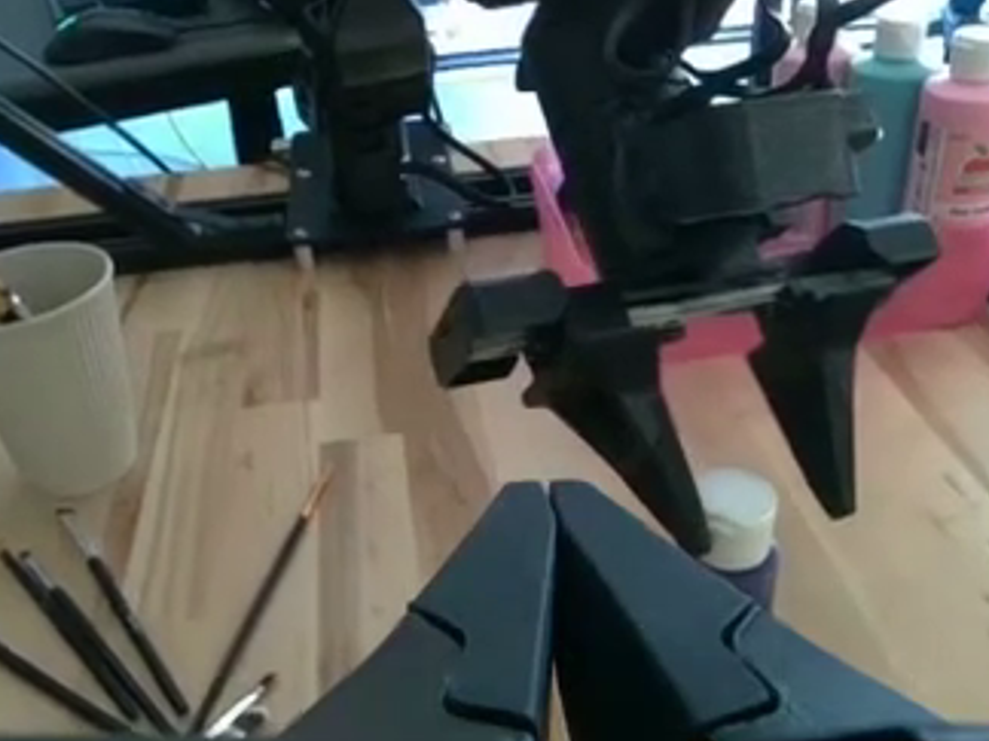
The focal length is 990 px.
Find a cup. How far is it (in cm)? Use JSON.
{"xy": [44, 364], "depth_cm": 44.2}
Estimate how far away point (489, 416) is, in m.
0.529
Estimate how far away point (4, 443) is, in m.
0.483
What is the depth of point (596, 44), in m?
0.336
